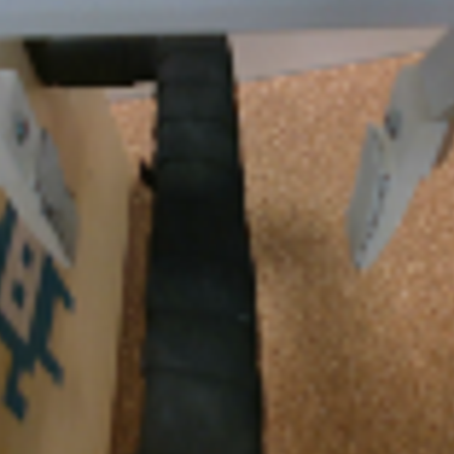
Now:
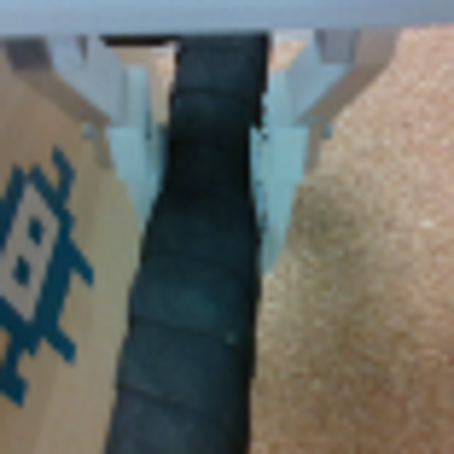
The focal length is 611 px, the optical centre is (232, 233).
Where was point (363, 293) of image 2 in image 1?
hidden
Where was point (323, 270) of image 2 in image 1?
hidden
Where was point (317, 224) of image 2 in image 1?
hidden
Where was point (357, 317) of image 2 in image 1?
hidden
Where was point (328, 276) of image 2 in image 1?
hidden
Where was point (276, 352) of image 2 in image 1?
out of view
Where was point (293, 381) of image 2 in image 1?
out of view
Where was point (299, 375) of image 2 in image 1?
out of view
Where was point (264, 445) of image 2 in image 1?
out of view
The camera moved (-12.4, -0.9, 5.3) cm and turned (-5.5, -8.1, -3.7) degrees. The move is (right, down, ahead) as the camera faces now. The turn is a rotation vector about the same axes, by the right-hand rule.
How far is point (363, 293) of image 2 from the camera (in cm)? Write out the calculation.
Match in image 1: hidden, so can't triangulate
Depth by eye ~ 30.5 cm
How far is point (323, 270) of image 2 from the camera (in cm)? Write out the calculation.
Match in image 1: hidden, so can't triangulate
Depth by eye ~ 31.8 cm
